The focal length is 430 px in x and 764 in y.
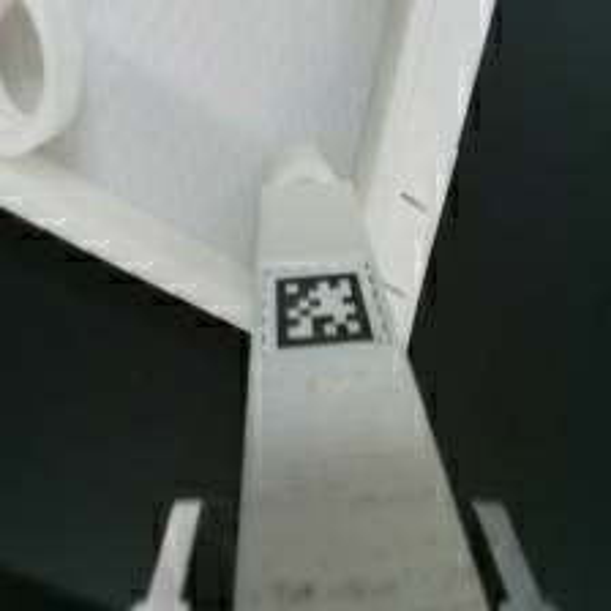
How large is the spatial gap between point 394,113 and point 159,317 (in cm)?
10.7

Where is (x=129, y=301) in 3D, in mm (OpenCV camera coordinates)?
(-75, 0, 180)

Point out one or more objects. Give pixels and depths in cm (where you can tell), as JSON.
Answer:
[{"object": "tabletop panel", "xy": [137, 205], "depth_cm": 17.1}, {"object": "leg", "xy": [328, 437]}]

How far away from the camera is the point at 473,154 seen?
0.189m

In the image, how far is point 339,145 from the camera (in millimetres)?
178

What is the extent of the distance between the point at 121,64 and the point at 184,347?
0.224ft

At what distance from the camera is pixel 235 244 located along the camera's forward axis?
17.9 cm

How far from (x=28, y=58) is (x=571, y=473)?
27.0 cm

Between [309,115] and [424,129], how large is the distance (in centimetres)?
4.6

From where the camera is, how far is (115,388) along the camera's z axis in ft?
0.612

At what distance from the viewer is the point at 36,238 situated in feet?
0.561

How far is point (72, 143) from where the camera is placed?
16.4 cm

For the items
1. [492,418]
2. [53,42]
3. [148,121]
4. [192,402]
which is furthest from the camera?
[492,418]

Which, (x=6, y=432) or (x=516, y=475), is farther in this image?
(x=516, y=475)

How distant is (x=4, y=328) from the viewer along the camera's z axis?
17.6 centimetres

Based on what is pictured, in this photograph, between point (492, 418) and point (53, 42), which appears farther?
point (492, 418)

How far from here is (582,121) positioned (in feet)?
0.632

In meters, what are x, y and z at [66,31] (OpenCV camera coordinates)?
(-0.083, -0.052, 0.148)
